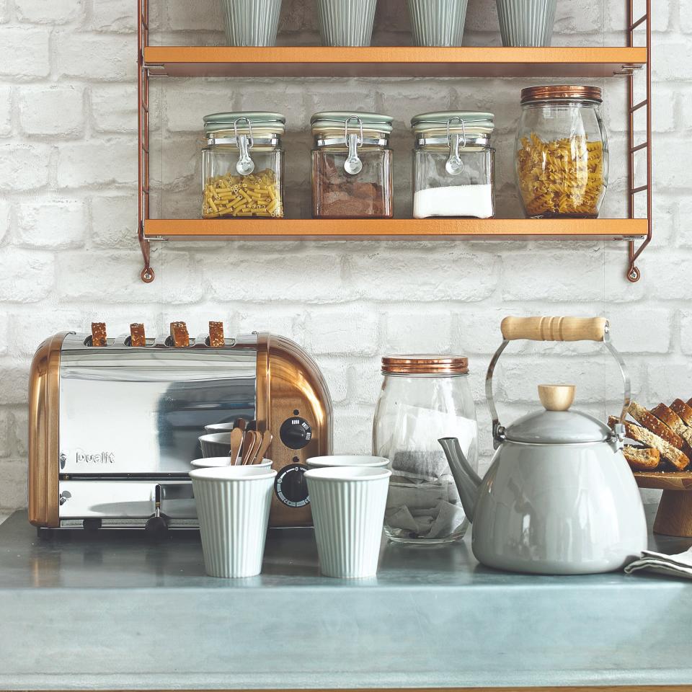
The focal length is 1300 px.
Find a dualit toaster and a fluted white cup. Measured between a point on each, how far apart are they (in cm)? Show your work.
Dualit toaster: pixel (161, 422), depth ≈ 145.9 cm
Fluted white cup: pixel (233, 517), depth ≈ 131.9 cm
Offset across the image ≈ 12.8 cm
Depth offset = 145.9 - 131.9 = 14.0 cm
Straight-line distance = sqrt(offset across the image^2 + depth offset^2) = sqrt(12.8^2 + 14.0^2) = 19.0 cm
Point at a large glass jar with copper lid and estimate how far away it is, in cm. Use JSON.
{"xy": [417, 446], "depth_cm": 145.3}
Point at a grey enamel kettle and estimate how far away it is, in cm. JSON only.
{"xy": [552, 477], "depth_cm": 131.4}
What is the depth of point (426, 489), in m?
1.44
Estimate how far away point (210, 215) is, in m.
1.61
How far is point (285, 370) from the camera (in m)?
1.49
